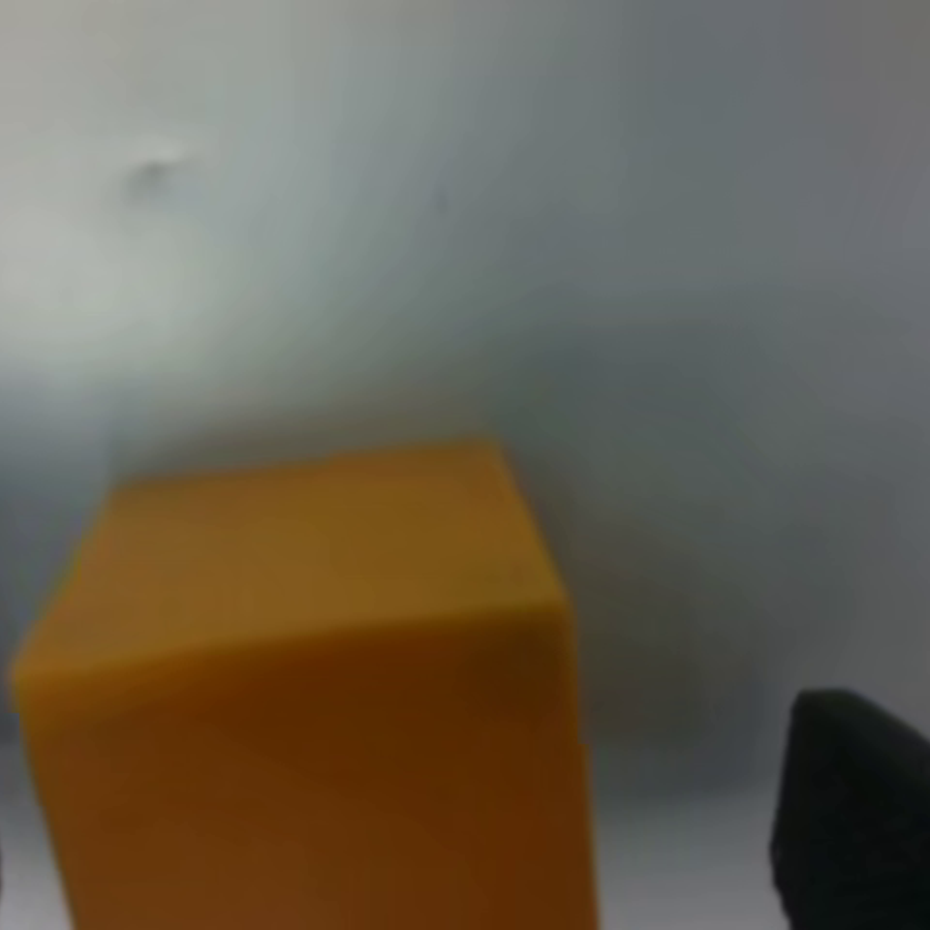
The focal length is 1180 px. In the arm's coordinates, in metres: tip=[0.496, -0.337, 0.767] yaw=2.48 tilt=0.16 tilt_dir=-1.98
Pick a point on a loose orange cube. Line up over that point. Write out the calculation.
Loose orange cube: at (312, 679)
Where the gripper would land: (357, 760)
Error right in the picture ≈ -0.004 m
Error up in the picture ≈ 0.021 m
Picture right, in the arm's axes = (cos(yaw), sin(yaw)) = (cos(2.48), sin(2.48)) = (-0.789, 0.614)
Picture up, in the arm's axes = (-sin(yaw), cos(yaw)) = (-0.614, -0.789)
Move = error right * picture right + error up * picture up = -0.004 * (-0.789, 0.614) + 0.021 * (-0.614, -0.789) = (-0.010, -0.019) m
New position = tip + move = (0.496, -0.337) + (-0.010, -0.019) = (0.486, -0.356) m
Length of the move = sqrt((-0.010)^2 + (-0.019)^2) = 0.021 m
Lined up already (within 0.02 m)? 0.021 >= 0.02, so no
